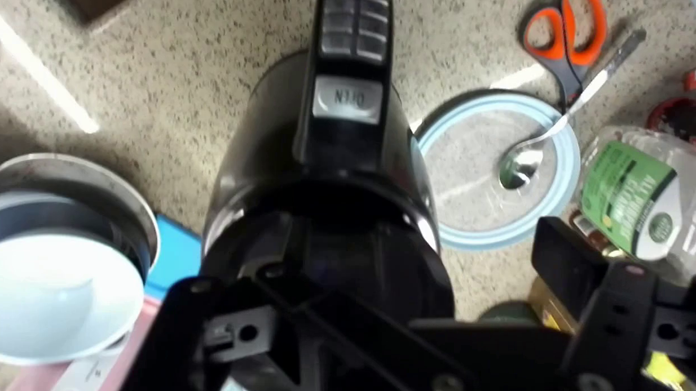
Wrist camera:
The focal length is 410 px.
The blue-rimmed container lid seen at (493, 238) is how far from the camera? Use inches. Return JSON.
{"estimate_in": 19.4}
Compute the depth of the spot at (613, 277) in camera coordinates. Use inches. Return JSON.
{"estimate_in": 4.5}
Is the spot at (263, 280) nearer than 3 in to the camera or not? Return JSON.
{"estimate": false}
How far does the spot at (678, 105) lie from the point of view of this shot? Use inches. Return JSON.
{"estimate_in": 16.2}
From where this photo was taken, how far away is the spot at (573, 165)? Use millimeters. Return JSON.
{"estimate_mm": 446}
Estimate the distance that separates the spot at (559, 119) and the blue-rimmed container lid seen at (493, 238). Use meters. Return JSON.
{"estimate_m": 0.154}
